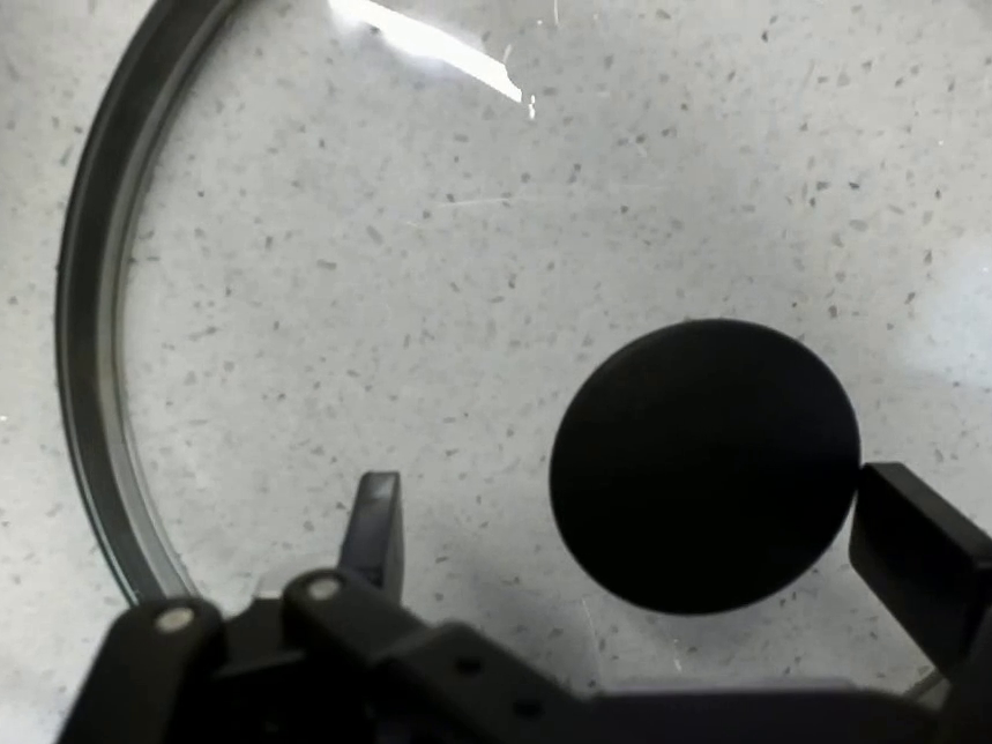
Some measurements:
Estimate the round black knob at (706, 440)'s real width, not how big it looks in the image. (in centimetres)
Approximately 5.7 centimetres

